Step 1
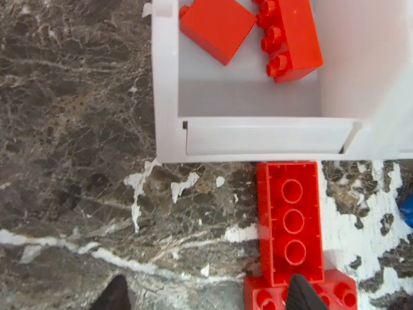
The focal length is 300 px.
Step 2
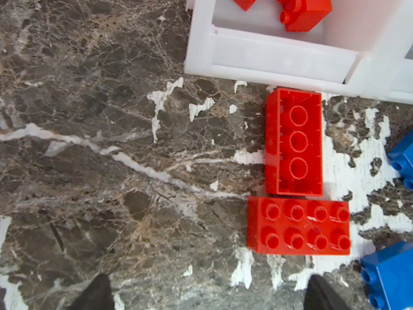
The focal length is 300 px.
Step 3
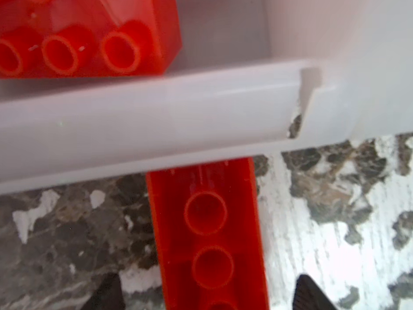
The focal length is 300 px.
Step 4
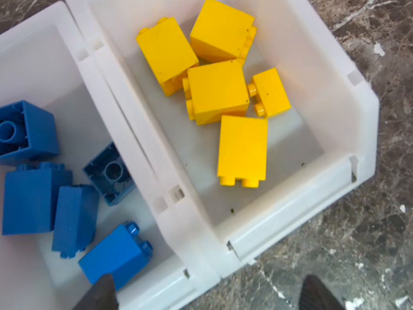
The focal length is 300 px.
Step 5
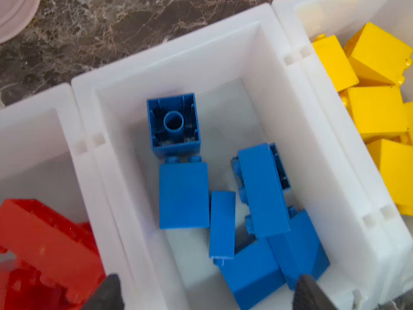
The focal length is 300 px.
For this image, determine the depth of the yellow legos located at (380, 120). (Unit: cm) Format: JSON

{"value_cm": 20.4}

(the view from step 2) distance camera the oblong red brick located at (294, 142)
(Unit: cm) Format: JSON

{"value_cm": 19.8}

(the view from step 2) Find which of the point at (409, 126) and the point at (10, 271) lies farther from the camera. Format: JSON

{"value": "point at (409, 126)"}

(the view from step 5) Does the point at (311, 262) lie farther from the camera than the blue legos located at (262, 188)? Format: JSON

{"value": true}

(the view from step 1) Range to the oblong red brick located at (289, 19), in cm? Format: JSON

{"value_cm": 16.7}

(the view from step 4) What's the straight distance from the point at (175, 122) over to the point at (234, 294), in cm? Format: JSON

{"value_cm": 12.6}

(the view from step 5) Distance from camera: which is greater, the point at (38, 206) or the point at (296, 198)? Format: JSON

{"value": "point at (296, 198)"}

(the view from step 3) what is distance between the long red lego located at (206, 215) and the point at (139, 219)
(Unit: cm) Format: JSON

{"value_cm": 3.2}

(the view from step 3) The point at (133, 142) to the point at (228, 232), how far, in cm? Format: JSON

{"value_cm": 4.2}

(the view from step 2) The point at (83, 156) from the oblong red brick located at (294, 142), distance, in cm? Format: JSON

{"value_cm": 13.7}

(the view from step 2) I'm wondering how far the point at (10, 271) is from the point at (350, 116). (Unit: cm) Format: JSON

{"value_cm": 24.5}

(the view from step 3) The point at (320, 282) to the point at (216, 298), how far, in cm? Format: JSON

{"value_cm": 4.8}

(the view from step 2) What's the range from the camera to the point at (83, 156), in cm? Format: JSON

{"value_cm": 18.7}

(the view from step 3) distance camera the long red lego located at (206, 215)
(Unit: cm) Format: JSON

{"value_cm": 9.5}

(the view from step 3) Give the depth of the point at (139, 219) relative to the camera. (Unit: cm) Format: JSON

{"value_cm": 11.5}

